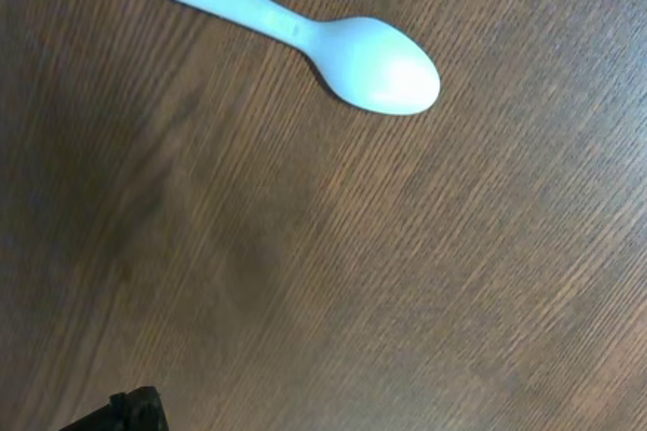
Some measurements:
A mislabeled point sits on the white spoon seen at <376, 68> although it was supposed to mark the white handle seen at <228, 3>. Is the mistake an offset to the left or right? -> right
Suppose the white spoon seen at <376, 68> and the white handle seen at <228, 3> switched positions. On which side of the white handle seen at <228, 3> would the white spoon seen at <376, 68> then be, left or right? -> left
